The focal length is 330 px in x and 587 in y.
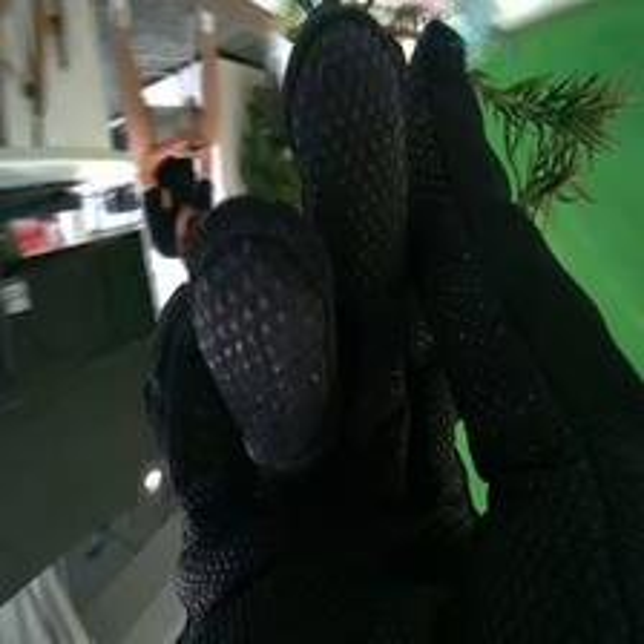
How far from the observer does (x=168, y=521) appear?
3.33 metres

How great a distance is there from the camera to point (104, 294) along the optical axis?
0.74 metres

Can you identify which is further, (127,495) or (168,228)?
(168,228)

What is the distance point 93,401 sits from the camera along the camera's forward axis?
0.72m

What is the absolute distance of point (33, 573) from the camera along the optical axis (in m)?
0.62

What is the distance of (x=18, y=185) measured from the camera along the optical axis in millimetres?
586

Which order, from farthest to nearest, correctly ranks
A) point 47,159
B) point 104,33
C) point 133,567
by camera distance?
point 133,567 → point 104,33 → point 47,159

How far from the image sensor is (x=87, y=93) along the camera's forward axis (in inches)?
68.88

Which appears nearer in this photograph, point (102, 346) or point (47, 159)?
point (47, 159)

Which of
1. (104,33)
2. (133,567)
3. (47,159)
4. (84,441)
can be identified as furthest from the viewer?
(133,567)

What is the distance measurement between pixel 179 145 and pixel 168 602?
6.438ft

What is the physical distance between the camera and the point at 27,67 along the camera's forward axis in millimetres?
736

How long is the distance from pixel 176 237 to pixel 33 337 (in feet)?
5.17

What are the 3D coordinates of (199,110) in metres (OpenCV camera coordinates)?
(-0.783, -0.736, 2.019)

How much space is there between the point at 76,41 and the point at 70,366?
1.55 meters

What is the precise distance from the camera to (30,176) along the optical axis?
57.0 cm

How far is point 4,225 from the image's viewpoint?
0.61 meters

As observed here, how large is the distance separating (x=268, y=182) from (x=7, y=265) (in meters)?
2.50

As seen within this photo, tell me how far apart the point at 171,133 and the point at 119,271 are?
1532 millimetres

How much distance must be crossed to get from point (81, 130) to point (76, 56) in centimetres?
21.8

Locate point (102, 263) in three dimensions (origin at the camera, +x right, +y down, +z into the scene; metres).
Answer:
(-0.514, -0.074, 0.742)

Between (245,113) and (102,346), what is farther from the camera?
(245,113)

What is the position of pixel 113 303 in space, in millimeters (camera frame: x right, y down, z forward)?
(-498, -22, 759)
